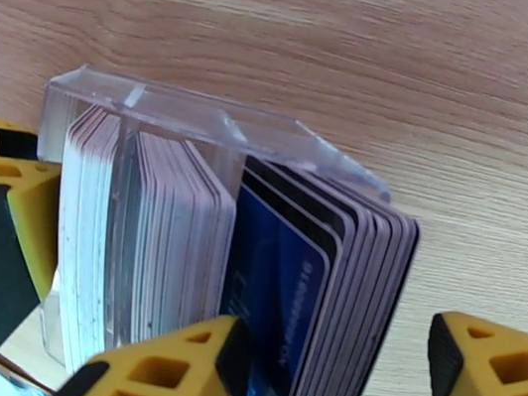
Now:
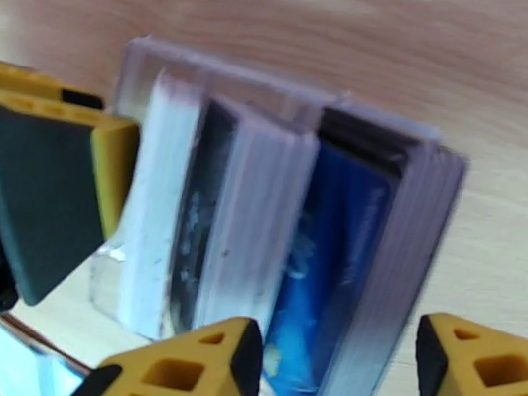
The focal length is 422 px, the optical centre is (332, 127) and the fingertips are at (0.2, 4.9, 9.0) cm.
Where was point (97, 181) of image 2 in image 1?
[21, 243]
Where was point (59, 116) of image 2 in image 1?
out of view
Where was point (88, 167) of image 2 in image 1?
[9, 230]
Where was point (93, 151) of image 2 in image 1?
[12, 213]
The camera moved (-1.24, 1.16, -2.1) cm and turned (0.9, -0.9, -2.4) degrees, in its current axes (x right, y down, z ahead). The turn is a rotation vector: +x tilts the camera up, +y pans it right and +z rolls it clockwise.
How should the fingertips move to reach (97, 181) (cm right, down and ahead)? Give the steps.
In image 1: (21, 243)
Lens distortion: too large to triangulate
Estimated depth ≈ 10.2 cm
Right of the camera ≈ -6.6 cm
Down from the camera ≈ 1.5 cm
From the fingertips = (right, down, depth) - fingertips = (-6.6, 1.5, 10.2) - (0.2, 4.9, 9.0) = (-6.8, -3.4, 1.2) cm
If I closed now, would that point be between the fingertips? no
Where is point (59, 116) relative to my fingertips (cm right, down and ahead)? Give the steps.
In image 1: out of view, so can't triangulate
Estimated depth ≈ 9.5 cm
Right of the camera ≈ -7.5 cm
Down from the camera ≈ -0.3 cm
From the fingertips = (right, down, depth) - fingertips = (-7.5, -0.3, 9.5) - (0.2, 4.9, 9.0) = (-7.7, -5.2, 0.5) cm
If I closed now, would that point be between the fingertips? no
